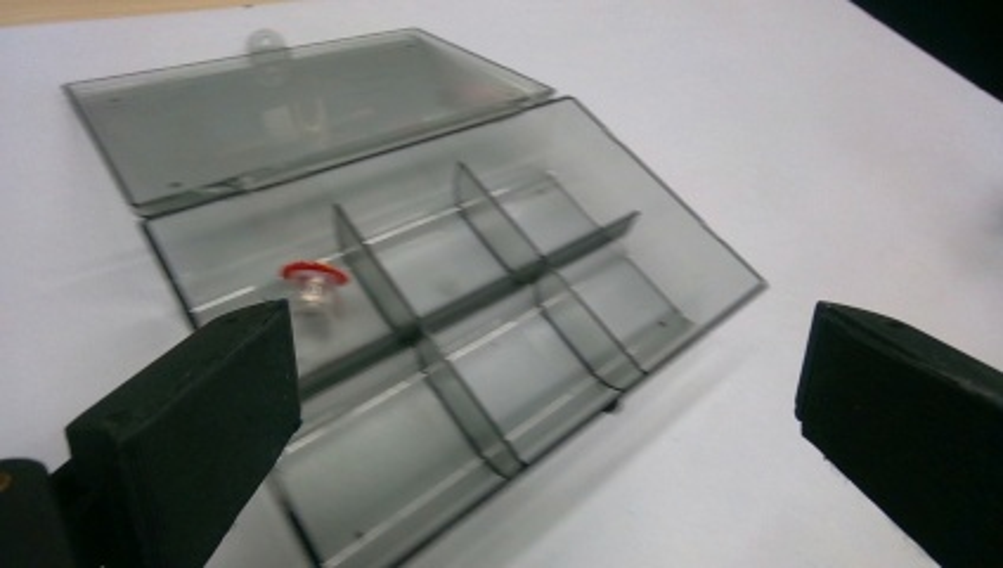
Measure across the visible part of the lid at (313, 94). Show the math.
Real size ≈ 18.2 cm
Opposite edges: (105, 153), (467, 52)
Apparent size = √((467 − 105)² + (153 − 52)²) = 376 px
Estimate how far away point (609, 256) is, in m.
0.248
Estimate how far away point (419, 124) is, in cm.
21.7
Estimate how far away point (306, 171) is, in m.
0.178
